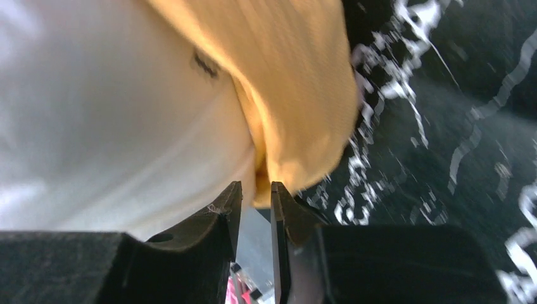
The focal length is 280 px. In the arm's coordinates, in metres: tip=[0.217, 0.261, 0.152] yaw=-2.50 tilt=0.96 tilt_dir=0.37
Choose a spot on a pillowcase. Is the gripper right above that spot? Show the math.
Pillowcase: at (303, 95)
Going straight down, the gripper lands at: (398, 114)
Gap right in the picture ≈ -0.035 m
Gap up in the picture ≈ 0.023 m
Picture right, in the arm's axes = (cos(yaw), sin(yaw)) = (cos(-2.50), sin(-2.50)) = (-0.801, -0.598)
Picture up, in the arm's axes = (-sin(yaw), cos(yaw)) = (0.598, -0.801)
Move = gap right × picture right + gap up × picture up = -0.035 × (-0.801, -0.598) + 0.023 × (0.598, -0.801) = (0.042, 0.003) m
New position = tip + move = (0.217, 0.261) + (0.042, 0.003) = (0.259, 0.264) m
Length of the move = √(0.042² + 0.003²) = 0.042 m
Lined up (within 0.02 m)? 0.042 ≥ 0.02, so no
